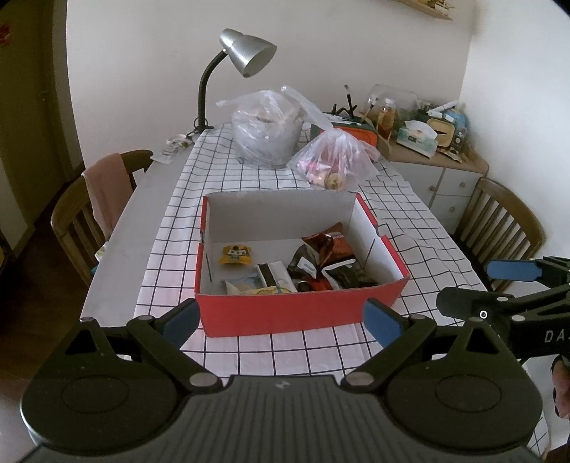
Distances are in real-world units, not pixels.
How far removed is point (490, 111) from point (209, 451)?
1.437 m

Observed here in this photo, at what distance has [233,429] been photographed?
0.043 metres

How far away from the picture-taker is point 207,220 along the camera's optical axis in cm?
41.1

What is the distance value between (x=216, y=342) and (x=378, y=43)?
120.5 cm

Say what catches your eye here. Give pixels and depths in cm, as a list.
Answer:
- snack packet (236, 255): 45.2 cm

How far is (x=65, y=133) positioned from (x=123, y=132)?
1748 mm

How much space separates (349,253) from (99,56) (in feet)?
3.853

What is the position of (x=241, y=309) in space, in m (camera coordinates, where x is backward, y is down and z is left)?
(-0.306, 0.085, 0.048)

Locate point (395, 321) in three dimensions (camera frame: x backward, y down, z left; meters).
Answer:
(-0.100, 0.035, -0.047)

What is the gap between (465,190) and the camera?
999 millimetres

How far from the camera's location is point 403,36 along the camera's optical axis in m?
0.832

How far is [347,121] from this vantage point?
2.320 ft

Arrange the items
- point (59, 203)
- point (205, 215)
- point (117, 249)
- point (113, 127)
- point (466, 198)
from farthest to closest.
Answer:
point (466, 198), point (113, 127), point (59, 203), point (117, 249), point (205, 215)

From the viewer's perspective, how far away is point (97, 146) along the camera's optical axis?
37.60 inches

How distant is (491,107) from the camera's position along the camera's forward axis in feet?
2.772

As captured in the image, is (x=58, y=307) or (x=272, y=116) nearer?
(x=272, y=116)

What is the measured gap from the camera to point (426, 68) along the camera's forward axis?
933mm

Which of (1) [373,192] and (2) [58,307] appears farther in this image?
(2) [58,307]
